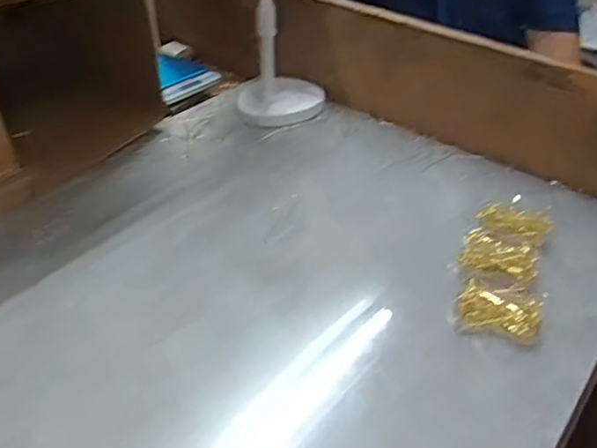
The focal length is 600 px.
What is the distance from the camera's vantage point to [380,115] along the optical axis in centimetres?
84.9

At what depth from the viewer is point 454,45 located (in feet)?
2.327

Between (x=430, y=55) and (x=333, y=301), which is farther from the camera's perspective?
(x=430, y=55)

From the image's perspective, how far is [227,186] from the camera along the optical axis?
705 mm

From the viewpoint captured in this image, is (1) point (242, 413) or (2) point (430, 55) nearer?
(1) point (242, 413)

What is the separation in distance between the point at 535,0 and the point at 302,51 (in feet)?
2.109

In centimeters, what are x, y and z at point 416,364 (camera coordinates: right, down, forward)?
(9.6, 11.3, 48.4)

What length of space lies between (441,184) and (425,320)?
235 millimetres

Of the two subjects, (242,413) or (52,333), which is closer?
(242,413)

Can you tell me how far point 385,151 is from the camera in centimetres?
77.2

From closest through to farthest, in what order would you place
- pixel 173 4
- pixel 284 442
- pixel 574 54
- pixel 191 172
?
pixel 284 442 < pixel 191 172 < pixel 173 4 < pixel 574 54

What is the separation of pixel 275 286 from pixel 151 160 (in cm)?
24.2

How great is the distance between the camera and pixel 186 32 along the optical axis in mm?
1025

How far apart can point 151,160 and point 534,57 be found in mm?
457

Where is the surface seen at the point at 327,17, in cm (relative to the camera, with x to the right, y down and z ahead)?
(4.1, -28.3, 81.0)

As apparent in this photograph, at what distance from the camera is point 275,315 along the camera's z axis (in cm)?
54.8

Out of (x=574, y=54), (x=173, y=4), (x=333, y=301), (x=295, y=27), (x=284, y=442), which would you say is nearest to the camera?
(x=284, y=442)

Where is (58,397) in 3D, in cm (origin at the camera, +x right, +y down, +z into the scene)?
(-18.6, 13.4, 49.4)

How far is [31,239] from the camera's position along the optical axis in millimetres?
629

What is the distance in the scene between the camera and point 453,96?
75.6cm

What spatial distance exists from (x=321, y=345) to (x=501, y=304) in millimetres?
161

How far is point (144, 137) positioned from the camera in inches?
32.23

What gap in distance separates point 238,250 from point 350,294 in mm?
125
